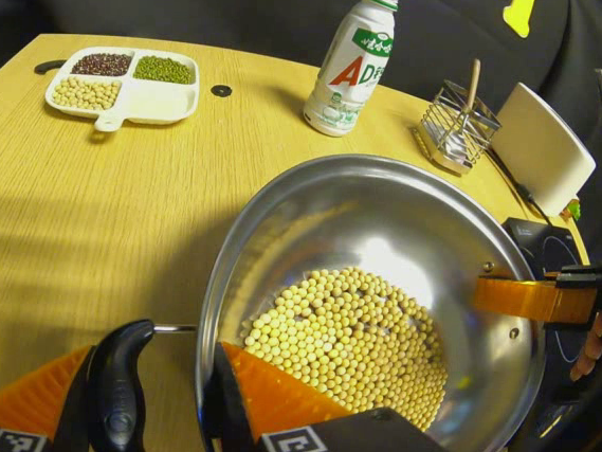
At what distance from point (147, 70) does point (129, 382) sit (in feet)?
1.180

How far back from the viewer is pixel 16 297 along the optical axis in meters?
0.138

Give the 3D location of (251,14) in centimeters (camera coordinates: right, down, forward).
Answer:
(-4.6, -41.1, 48.5)

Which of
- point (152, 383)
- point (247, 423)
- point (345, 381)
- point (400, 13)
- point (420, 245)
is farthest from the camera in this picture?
point (400, 13)

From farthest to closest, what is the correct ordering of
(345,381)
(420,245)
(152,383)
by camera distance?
1. (420,245)
2. (345,381)
3. (152,383)

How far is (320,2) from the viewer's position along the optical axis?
1.665 ft

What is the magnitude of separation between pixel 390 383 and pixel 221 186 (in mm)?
217

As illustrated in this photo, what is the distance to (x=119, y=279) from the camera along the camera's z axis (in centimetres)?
18.0

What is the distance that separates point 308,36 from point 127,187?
53.0 centimetres

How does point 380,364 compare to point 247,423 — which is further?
point 380,364

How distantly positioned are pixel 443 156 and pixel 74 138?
44.1cm

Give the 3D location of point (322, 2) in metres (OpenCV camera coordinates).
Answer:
(0.091, -0.448, 0.508)

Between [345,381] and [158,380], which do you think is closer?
[158,380]

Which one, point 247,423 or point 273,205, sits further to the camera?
point 273,205

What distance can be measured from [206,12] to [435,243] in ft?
1.692

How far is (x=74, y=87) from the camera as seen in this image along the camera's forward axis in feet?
0.818

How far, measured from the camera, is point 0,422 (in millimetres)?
51

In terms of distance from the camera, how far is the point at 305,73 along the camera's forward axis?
497 mm

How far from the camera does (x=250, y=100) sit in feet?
1.241

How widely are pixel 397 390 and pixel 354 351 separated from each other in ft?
0.164

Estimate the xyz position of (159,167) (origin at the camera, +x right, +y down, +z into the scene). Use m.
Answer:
(-0.112, -0.054, 0.251)

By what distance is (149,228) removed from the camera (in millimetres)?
213

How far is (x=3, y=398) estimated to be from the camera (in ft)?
0.205
